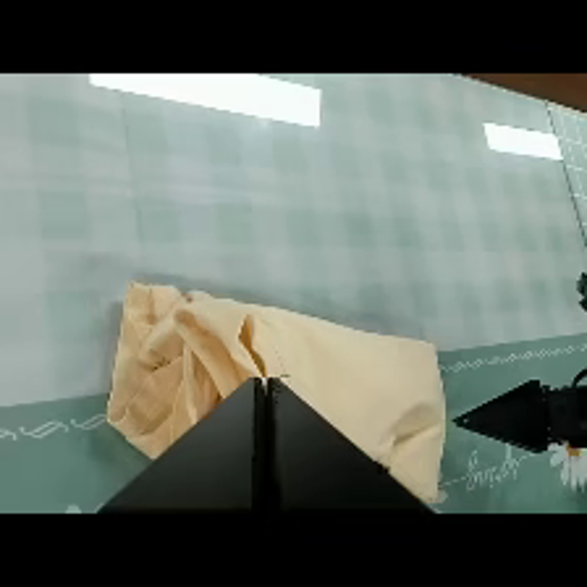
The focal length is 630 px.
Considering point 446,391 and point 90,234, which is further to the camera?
point 446,391

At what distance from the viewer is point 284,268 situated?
1.910 ft

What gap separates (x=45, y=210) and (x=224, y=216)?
15.6cm

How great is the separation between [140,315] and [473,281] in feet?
1.431

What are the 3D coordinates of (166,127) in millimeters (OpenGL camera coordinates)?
(-93, 153, -546)

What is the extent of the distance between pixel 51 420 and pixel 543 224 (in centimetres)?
71.7

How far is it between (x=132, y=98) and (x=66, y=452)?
0.971 ft

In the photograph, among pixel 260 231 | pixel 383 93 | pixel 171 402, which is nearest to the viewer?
pixel 171 402

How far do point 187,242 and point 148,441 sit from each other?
171mm

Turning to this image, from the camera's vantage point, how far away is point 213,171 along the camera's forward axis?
22.19 inches

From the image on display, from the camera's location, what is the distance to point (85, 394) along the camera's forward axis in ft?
1.461

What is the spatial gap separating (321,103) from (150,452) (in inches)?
16.29

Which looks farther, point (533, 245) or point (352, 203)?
point (533, 245)

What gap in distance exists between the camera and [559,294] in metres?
0.851

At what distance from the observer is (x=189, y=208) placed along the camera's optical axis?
21.22 inches

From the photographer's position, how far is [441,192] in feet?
2.476

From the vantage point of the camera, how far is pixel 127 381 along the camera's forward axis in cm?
45.0

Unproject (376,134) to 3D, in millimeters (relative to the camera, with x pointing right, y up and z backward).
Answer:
(116, 191, -711)

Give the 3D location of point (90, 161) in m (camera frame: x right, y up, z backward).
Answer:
(-0.144, 0.112, -0.495)

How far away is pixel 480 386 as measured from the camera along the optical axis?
703mm

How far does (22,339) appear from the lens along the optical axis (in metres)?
0.430

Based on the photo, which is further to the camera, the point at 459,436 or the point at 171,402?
the point at 459,436

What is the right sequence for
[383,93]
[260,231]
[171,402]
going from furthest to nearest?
1. [383,93]
2. [260,231]
3. [171,402]
